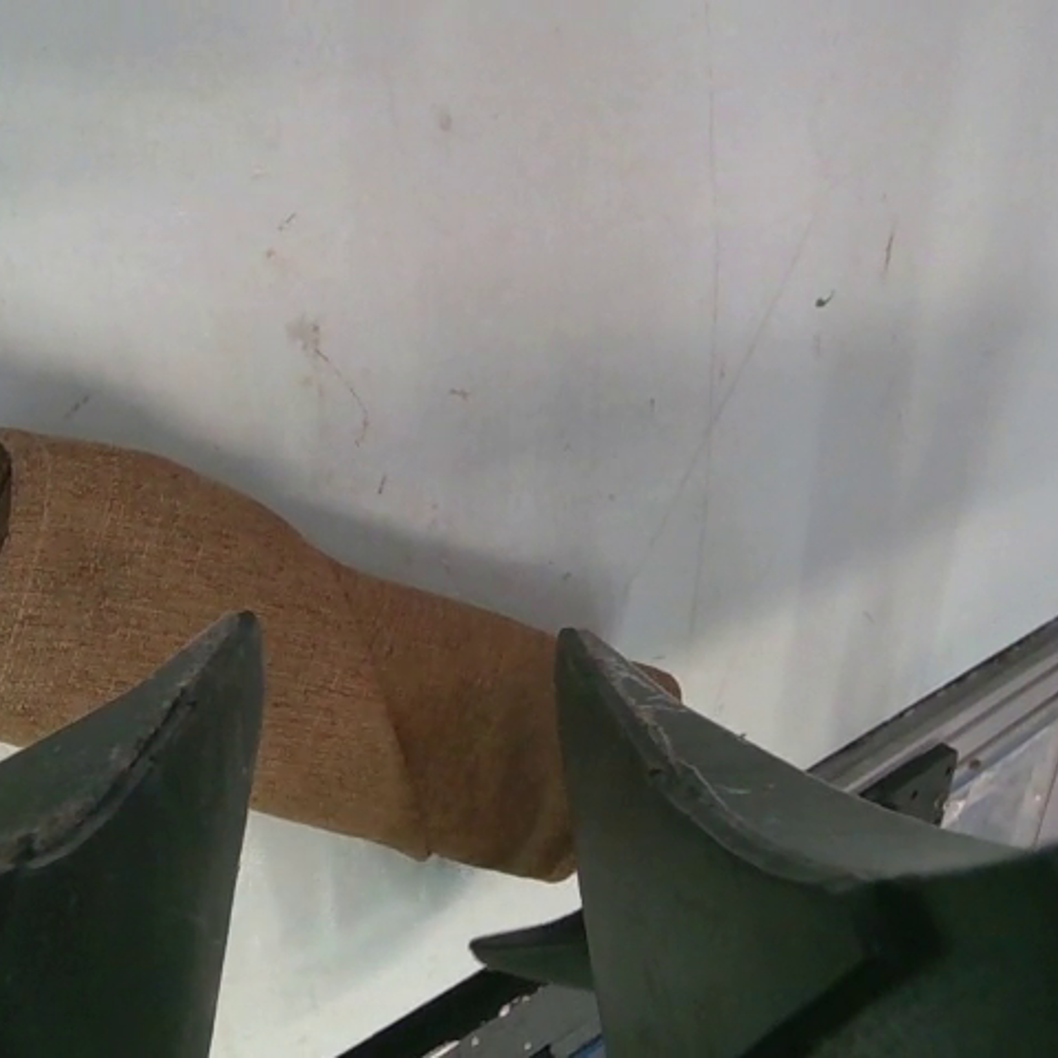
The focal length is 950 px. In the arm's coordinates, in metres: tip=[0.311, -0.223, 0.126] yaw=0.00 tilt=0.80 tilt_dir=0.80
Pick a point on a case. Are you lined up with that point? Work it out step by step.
Case: pixel (137, 583)
Where the gripper would land if lowered straight down: (168, 497)
Error right in the image ≈ -0.011 m
Error up in the image ≈ -0.018 m
Image right, in the arm's axes = (cos(yaw), sin(yaw)) = (cos(0.00), sin(0.00)) = (1.000, 0.000)
Image up, in the arm's axes = (-sin(yaw), cos(yaw)) = (0.000, 1.000)
Move = error right × image right + error up × image up = -0.011 × (1.000, 0.000) + (-0.018) × (0.000, 1.000) = (-0.011, -0.018) m
New position = tip + move = (0.311, -0.223) + (-0.011, -0.018) = (0.300, -0.241) m
Distance to move = √((-0.011)² + (-0.018)²) = 0.021 m
Lined up (within 0.02 m)? 0.021 ≥ 0.02, so no
